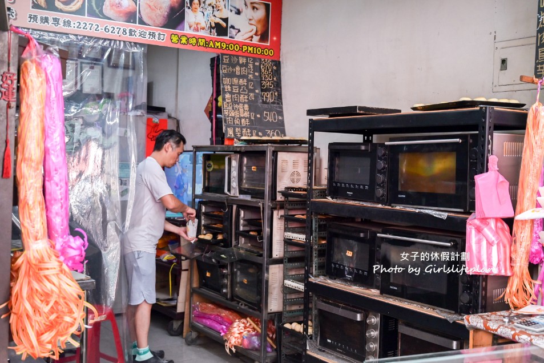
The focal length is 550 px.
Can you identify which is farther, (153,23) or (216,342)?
(216,342)

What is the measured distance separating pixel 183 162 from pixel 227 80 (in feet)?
6.81

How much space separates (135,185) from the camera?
161 inches

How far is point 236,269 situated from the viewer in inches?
177

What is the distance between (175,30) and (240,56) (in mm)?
795

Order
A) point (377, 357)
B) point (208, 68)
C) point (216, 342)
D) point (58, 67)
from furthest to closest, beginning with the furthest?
1. point (208, 68)
2. point (216, 342)
3. point (377, 357)
4. point (58, 67)

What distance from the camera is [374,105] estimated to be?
4098 millimetres

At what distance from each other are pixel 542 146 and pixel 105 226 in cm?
272

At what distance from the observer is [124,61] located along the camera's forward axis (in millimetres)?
3838

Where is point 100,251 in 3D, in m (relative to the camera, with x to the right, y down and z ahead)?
(-1.16, 0.48, 3.72)

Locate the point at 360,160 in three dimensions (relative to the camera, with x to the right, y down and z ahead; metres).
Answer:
(0.53, -0.12, 3.29)

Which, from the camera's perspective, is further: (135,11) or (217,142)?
(217,142)

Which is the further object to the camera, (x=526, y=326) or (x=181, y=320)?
(x=181, y=320)

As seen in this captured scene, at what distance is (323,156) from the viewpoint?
14.9 ft

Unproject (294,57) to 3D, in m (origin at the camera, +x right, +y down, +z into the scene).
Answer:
(0.20, -1.11, 4.92)

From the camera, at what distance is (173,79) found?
7.38 m

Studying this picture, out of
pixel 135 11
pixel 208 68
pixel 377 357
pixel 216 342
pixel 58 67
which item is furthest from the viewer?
pixel 208 68

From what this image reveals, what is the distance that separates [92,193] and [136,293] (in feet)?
2.80

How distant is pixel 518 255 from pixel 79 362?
2.08 meters

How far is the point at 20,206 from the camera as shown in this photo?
183 cm

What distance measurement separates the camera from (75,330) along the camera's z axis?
1904 millimetres

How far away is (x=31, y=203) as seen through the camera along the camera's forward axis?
1.83m

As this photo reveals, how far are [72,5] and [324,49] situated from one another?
2001 millimetres
